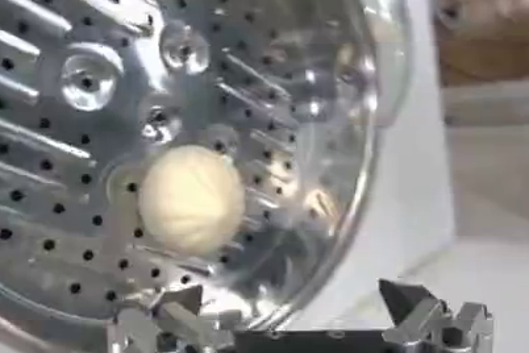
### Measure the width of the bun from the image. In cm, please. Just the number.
7.1

